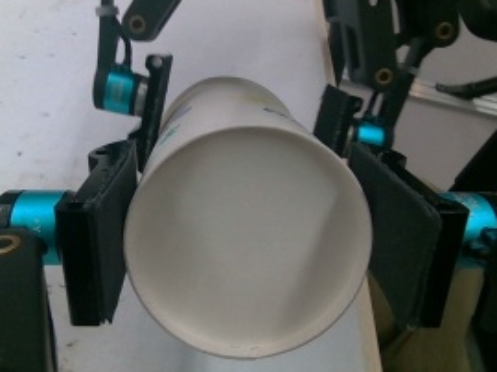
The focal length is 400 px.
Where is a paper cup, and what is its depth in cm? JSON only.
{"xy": [247, 225], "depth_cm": 8.4}
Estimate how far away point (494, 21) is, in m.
0.303
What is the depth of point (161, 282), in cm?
8.6
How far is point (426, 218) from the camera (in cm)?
7.4
